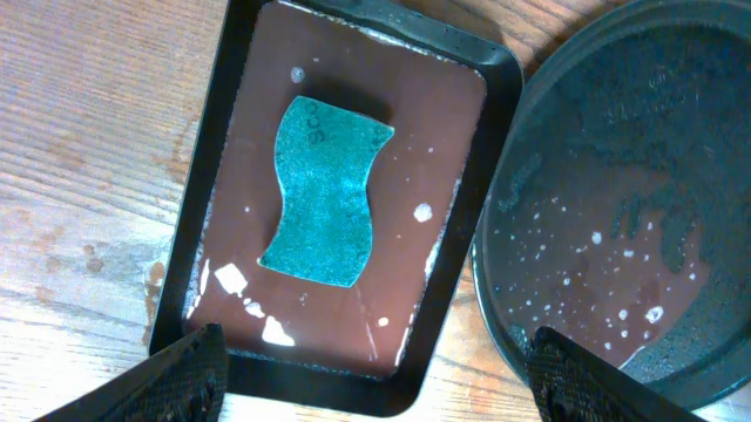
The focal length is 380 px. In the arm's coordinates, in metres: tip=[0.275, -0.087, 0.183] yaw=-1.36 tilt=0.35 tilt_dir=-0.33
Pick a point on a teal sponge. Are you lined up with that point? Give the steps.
Teal sponge: pixel (324, 194)
Going straight down, the gripper lands at: (331, 223)
Offset right in the image ≈ -0.004 m
Offset up in the image ≈ 0.020 m
Image right, in the arm's axes = (cos(yaw), sin(yaw)) = (cos(-1.36), sin(-1.36)) = (0.209, -0.978)
Image up, in the arm's axes = (-sin(yaw), cos(yaw)) = (0.978, 0.209)
Move = offset right * image right + offset up * image up = -0.004 * (0.209, -0.978) + 0.020 * (0.978, 0.209) = (0.019, 0.008) m
Target = tip + move = (0.275, -0.087) + (0.019, 0.008) = (0.294, -0.079) m
Length of the move = sqrt(0.019^2 + 0.008^2) = 0.021 m
Lined up (within 0.02 m)? 0.021 >= 0.02, so no
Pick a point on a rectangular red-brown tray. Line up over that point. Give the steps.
Rectangular red-brown tray: pixel (464, 152)
Going straight down, the gripper lands at: (331, 223)
Offset right in the image ≈ 0.102 m
Offset up in the image ≈ 0.048 m
Image right, in the arm's axes = (cos(yaw), sin(yaw)) = (cos(-1.36), sin(-1.36)) = (0.209, -0.978)
Image up, in the arm's axes = (-sin(yaw), cos(yaw)) = (0.978, 0.209)
Move = offset right * image right + offset up * image up = 0.102 * (0.209, -0.978) + 0.048 * (0.978, 0.209) = (0.068, -0.090) m
Target = tip + move = (0.275, -0.087) + (0.068, -0.090) = (0.343, -0.177) m
Length of the move = sqrt(0.068^2 + (-0.090)^2) = 0.113 m
Already lined up (within 0.02 m)? 0.113 >= 0.02, so no
